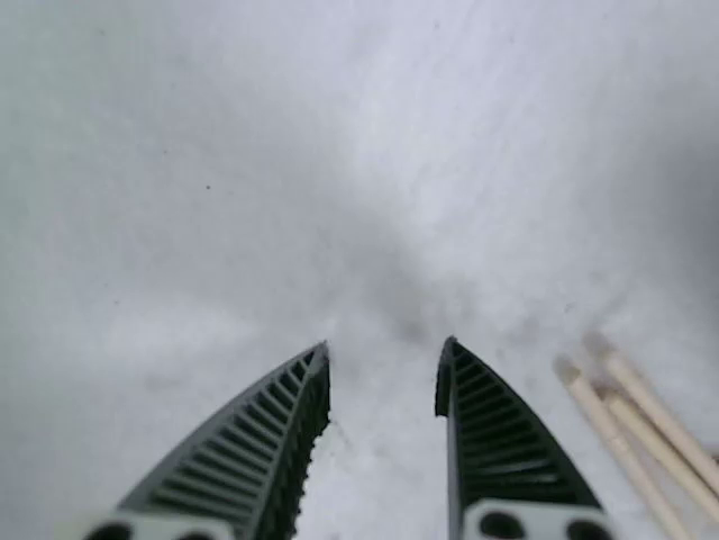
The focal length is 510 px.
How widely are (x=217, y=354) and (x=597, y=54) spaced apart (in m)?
0.125

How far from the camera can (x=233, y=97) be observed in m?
0.129

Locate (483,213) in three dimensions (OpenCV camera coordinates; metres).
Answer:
(0.033, -0.015, 0.133)

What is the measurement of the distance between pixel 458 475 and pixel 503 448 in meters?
0.011

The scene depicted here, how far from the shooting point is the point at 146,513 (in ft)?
0.256

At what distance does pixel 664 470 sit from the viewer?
0.465 feet

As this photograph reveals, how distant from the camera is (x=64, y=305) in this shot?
0.139 metres

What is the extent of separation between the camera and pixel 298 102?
0.424ft

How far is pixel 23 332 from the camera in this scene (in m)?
0.140

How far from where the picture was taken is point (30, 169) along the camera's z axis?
0.133 m

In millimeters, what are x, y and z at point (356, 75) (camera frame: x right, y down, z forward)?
(-1, -49, 128)

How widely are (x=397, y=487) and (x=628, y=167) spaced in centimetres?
10.7

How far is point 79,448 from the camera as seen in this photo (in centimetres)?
14.6

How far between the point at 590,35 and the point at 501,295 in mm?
68

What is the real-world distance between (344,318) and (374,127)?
0.167ft

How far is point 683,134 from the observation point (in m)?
0.129

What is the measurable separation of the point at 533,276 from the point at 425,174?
0.129ft

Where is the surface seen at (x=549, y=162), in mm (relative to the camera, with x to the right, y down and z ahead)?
(49, -28, 130)
